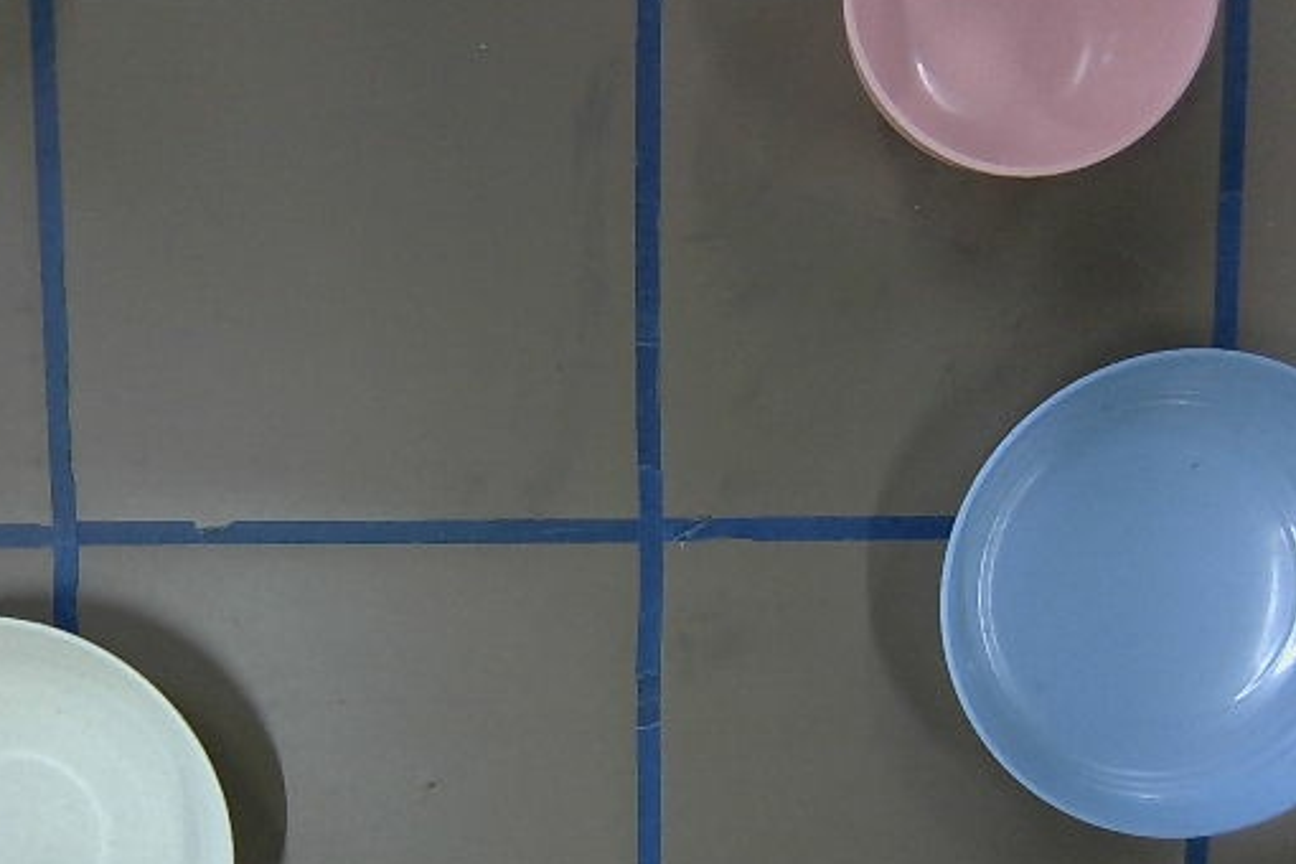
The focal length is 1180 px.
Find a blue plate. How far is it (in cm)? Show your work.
Position in the image: (1182, 593)
Edges: (1181, 351), (1181, 839)
Size in pixels = 839 - 351 = 488 px
Real size ≈ 20.1 cm
Depth = focal length * real size / size in pixels = 1180 * 20.1 / 488 = 48.6 cm
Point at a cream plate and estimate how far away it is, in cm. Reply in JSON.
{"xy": [1, 847], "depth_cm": 50.9}
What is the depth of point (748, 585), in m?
0.502
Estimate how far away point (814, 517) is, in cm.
49.8
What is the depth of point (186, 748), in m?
0.487
